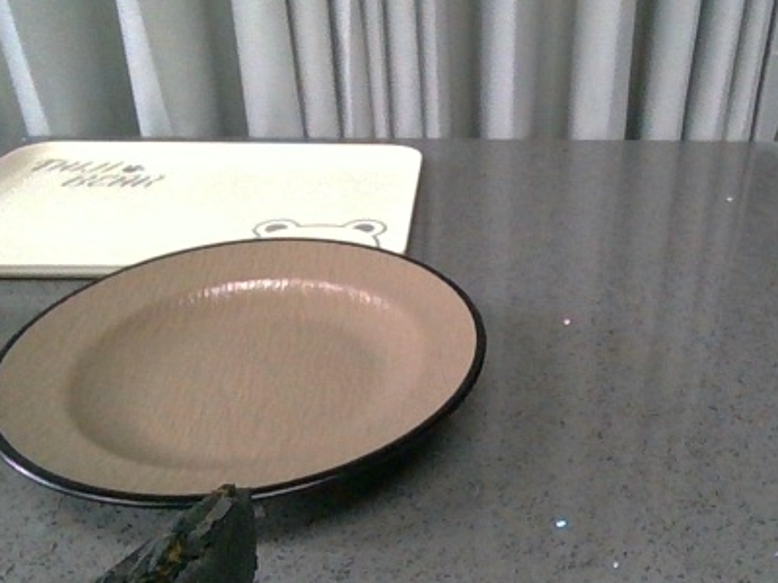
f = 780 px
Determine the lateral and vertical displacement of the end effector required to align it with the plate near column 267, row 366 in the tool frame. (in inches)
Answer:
5.0 to the left, then 5.8 down
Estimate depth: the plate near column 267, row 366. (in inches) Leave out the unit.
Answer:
16.0
